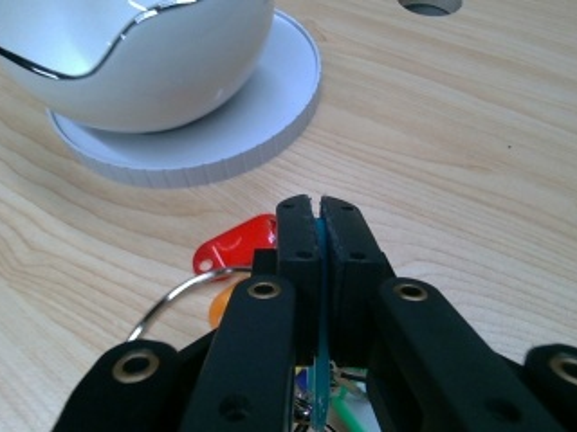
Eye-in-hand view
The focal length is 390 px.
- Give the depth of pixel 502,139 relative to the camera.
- 22.4 cm
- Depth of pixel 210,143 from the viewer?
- 20.6 cm
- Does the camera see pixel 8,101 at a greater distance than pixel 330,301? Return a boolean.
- true
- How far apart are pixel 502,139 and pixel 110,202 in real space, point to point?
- 21.9 cm
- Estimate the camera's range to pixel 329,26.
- 28.9 cm
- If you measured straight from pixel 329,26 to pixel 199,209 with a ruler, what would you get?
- 18.0 cm
